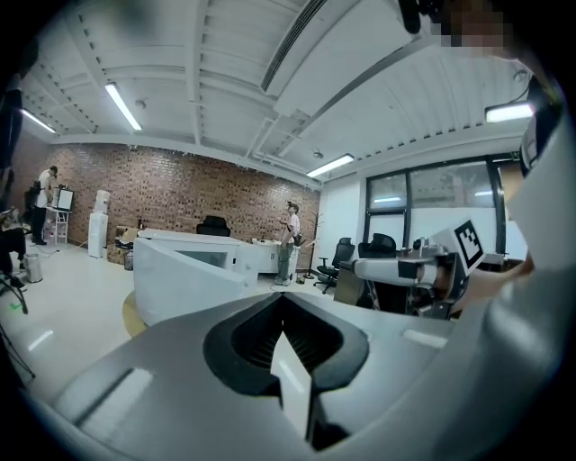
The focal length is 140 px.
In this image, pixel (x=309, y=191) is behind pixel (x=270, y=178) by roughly 0.58 m.
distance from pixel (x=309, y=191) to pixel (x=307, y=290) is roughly 2.67 m
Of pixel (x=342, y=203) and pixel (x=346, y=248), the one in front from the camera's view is pixel (x=346, y=248).
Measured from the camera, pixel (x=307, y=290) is 2.55 m away.
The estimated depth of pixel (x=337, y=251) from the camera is 2.96 m.
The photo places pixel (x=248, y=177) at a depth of 3.01 m.
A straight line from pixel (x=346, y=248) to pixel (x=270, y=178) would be 2.46 m long.
